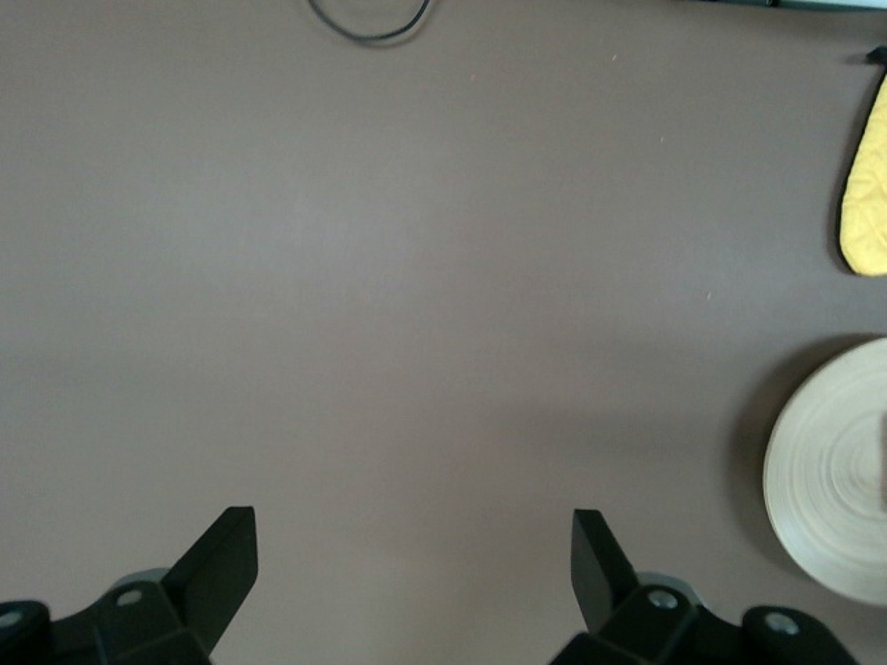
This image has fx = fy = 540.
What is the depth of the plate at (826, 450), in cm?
62.1
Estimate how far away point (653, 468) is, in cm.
62.4
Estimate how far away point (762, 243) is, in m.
0.593
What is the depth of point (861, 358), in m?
0.572
